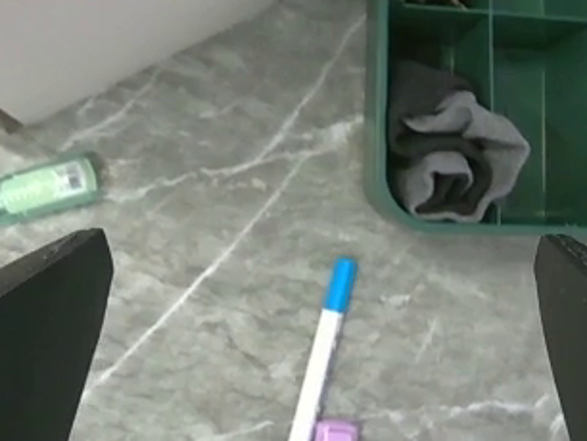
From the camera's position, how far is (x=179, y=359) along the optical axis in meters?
0.433

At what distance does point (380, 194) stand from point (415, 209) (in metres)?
0.019

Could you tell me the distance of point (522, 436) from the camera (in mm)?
450

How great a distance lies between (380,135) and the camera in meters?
0.363

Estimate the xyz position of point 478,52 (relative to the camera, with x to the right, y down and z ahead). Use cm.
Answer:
(10.0, -9.1, 39.8)

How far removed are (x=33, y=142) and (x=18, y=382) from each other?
0.338 metres

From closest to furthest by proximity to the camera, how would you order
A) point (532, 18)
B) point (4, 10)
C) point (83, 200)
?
point (4, 10) → point (532, 18) → point (83, 200)

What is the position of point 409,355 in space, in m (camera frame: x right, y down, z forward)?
(0.068, 0.078, 0.445)

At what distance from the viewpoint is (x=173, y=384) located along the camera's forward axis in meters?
0.432

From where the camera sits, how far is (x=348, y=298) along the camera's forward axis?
1.432 feet

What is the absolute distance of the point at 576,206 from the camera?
1.325ft

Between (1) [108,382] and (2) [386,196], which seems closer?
(2) [386,196]

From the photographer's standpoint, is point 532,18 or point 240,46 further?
point 240,46

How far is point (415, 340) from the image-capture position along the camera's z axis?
446mm

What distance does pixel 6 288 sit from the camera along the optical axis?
0.113 m

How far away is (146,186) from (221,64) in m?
0.083

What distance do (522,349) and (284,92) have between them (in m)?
0.209

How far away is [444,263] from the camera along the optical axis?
449 mm

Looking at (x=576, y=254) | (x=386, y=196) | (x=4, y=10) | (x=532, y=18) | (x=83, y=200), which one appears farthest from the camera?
(x=83, y=200)

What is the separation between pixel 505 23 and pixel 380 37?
0.275ft

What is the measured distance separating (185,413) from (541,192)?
0.239 meters

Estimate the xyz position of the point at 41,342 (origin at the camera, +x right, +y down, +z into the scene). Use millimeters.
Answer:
(-39, 19, 123)

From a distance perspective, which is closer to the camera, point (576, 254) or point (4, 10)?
point (576, 254)
